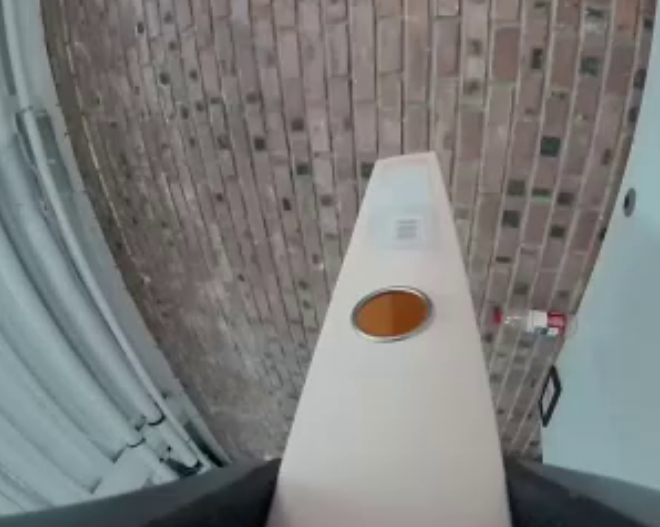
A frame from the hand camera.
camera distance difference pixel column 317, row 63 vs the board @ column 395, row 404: 64.2 cm.
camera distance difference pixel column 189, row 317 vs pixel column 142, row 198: 25.5 cm.
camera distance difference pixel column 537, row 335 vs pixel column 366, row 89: 10.9 cm.
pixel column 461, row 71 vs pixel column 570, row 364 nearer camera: Pixel column 461, row 71.
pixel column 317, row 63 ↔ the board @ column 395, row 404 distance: 81.9 cm.
